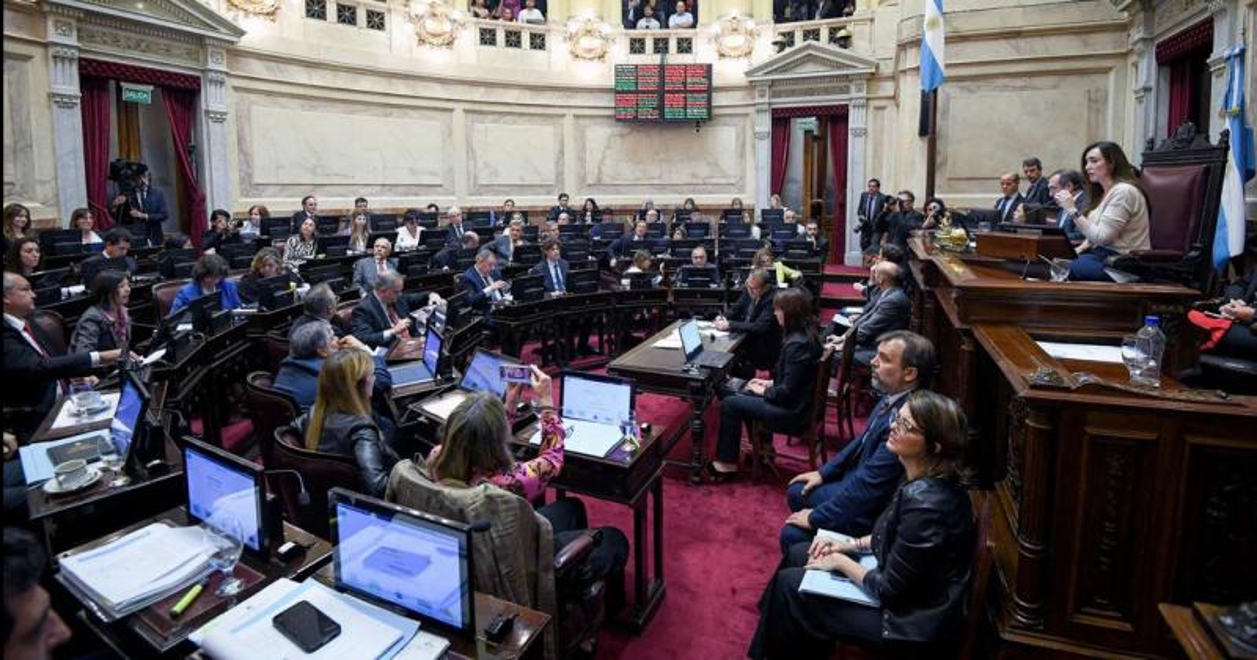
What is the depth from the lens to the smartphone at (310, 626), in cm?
213.7
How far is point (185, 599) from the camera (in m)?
2.335
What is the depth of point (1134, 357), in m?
2.842
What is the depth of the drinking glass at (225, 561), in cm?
256.8
